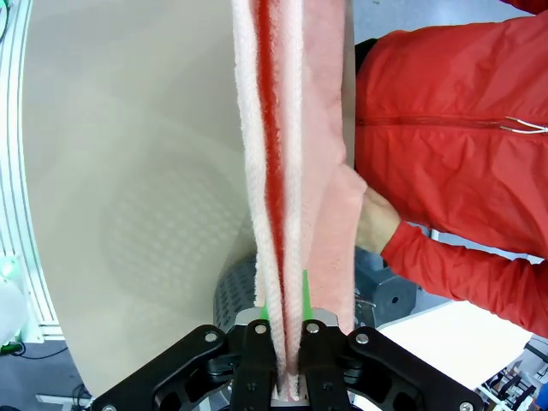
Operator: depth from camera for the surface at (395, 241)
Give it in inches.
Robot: Its depth is about 18.9 inches.
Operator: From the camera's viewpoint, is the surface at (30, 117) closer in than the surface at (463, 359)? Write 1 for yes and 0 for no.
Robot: 1
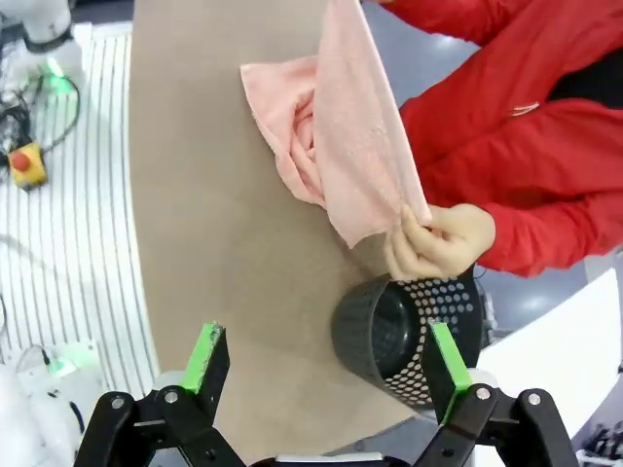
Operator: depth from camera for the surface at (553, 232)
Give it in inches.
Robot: Its depth is about 16.5 inches.
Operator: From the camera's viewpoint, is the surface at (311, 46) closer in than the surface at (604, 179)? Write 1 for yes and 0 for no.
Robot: 0
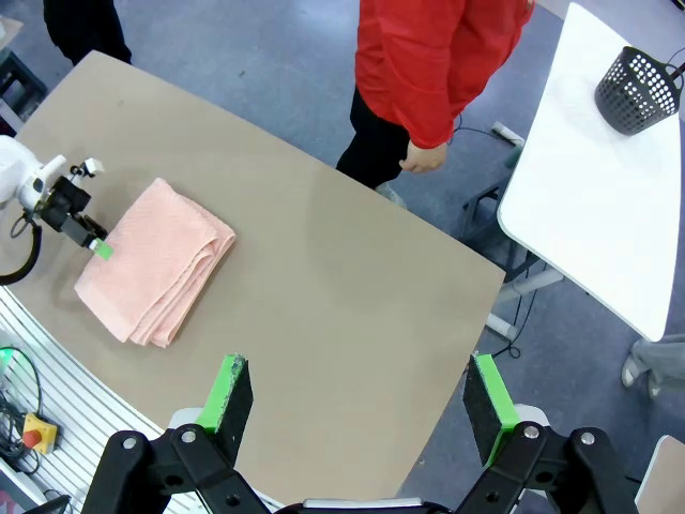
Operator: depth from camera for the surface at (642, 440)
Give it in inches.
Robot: Its depth is about 62.5 inches.
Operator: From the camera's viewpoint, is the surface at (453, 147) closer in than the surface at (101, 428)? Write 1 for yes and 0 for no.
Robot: 0
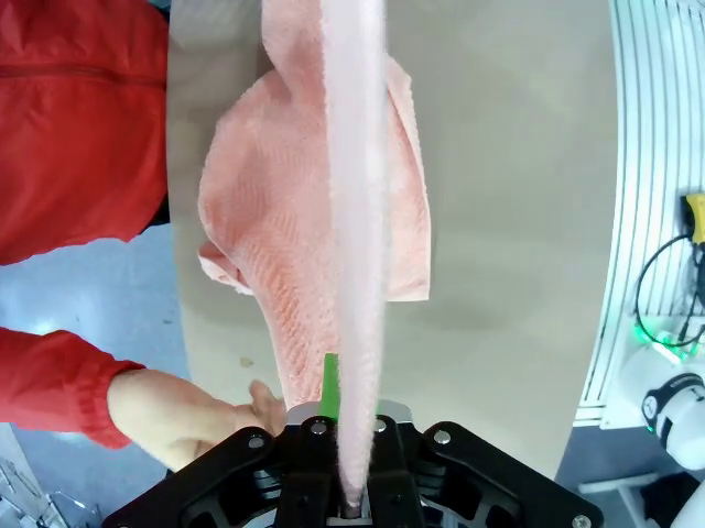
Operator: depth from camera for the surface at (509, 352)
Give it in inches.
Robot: Its depth is about 19.6 inches.
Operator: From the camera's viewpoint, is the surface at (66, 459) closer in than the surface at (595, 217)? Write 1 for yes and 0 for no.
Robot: 0
